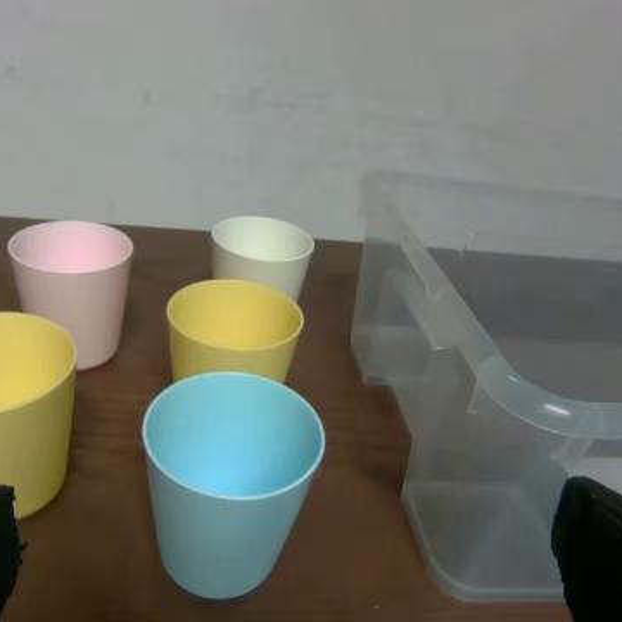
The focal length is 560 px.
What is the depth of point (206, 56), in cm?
51.9
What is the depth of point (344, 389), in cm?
40.7
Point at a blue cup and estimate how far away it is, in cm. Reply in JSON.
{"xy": [234, 432], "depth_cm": 27.7}
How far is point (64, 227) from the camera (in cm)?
38.4
